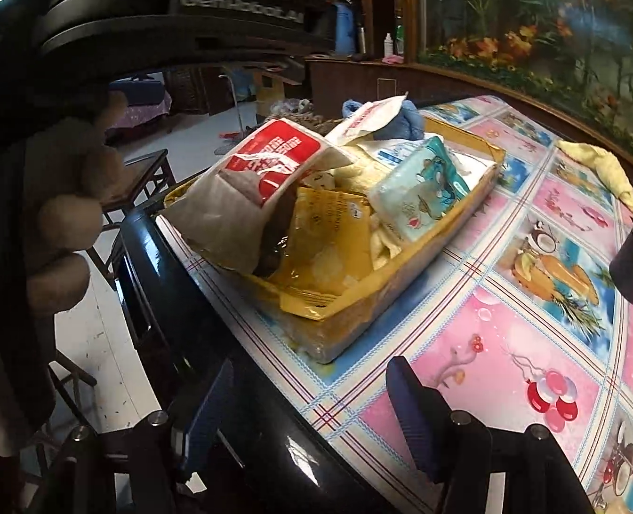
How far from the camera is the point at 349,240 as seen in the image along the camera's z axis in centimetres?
16.3

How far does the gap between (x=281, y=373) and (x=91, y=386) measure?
123.3 centimetres

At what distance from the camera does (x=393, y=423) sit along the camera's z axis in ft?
0.40

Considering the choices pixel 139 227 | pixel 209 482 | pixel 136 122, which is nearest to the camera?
pixel 209 482

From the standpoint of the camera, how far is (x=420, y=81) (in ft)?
4.07

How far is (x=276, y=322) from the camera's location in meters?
0.16

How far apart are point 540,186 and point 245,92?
13.202 feet

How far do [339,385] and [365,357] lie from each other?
22 millimetres

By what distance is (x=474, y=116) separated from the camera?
0.45 meters

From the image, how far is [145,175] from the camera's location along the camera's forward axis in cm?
99.7

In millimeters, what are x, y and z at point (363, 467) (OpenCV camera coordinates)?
(23, 96, 107)

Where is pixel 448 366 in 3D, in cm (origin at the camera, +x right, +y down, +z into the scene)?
(7.4, 5.9, 14.0)

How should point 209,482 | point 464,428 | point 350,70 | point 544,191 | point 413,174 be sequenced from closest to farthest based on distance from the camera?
point 464,428
point 209,482
point 413,174
point 544,191
point 350,70

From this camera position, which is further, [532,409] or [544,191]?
[544,191]

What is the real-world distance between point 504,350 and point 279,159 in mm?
181

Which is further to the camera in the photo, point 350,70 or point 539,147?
point 350,70

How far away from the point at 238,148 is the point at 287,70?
78 mm

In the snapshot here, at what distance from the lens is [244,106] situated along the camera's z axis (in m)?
3.15

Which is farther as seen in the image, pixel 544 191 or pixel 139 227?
pixel 544 191

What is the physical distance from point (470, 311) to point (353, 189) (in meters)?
0.12

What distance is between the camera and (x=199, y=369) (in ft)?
0.48

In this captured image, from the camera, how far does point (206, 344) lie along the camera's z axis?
15.8cm

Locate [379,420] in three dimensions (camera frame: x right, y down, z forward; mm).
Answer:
(31, 79, 123)
